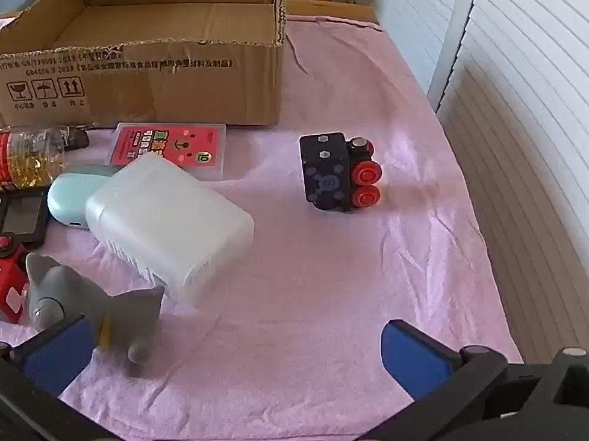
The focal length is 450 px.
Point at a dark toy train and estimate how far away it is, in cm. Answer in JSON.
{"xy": [338, 174], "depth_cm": 27.7}
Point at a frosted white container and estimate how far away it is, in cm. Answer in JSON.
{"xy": [170, 228], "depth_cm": 24.4}
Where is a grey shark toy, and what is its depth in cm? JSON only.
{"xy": [91, 304], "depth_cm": 20.7}
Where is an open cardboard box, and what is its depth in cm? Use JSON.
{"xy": [139, 86], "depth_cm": 32.7}
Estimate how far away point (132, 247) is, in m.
0.244
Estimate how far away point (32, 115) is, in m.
0.348
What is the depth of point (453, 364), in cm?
8.8
